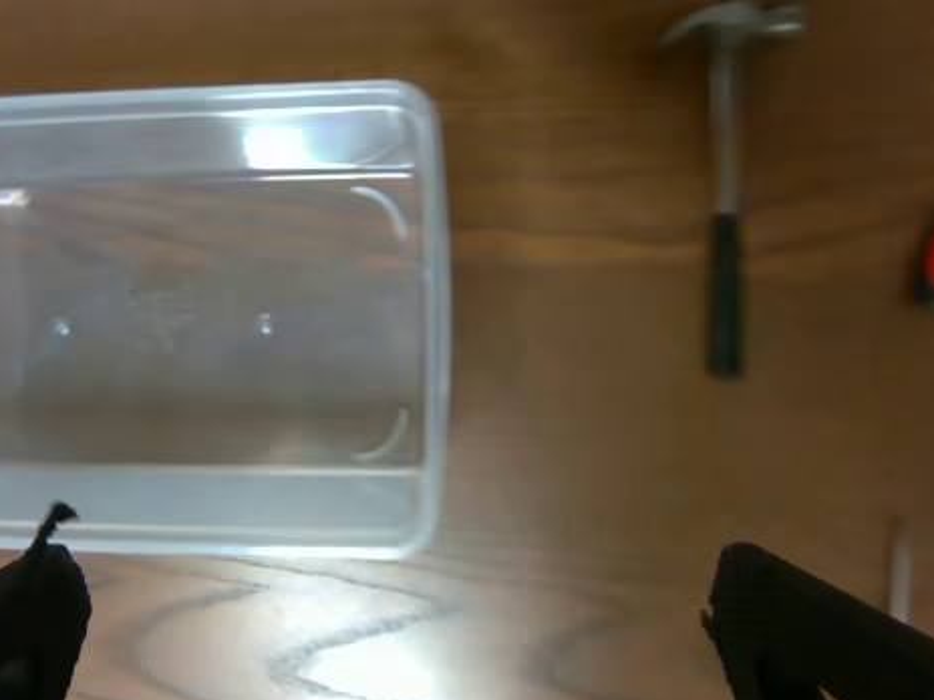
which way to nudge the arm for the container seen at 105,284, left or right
Left.
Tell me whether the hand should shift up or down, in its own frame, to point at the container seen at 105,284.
Down.
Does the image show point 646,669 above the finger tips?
No.
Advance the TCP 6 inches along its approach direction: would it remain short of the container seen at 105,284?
Yes.
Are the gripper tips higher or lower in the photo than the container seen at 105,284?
Lower.
